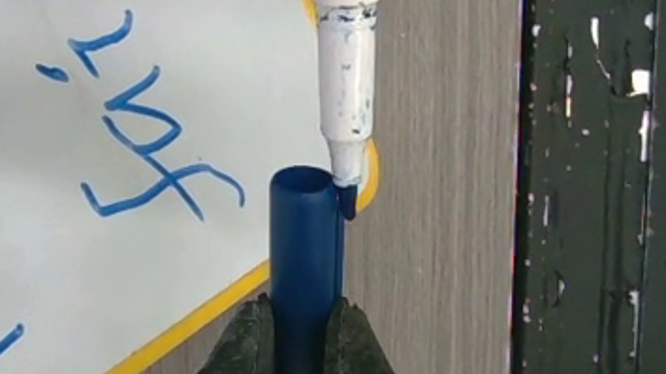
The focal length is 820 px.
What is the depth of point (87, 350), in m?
0.239
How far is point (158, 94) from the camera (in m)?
0.285
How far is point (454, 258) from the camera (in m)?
0.407
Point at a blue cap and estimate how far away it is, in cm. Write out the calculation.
Pixel: (305, 245)
Edge pixels: (269, 281), (341, 281)
Span in the image = 341 − 269 = 72 px
Actual span ≈ 1.2 cm
Distance = focal length × actual span ÷ span in the image = 820 × 1.2 ÷ 72 = 13.7 cm
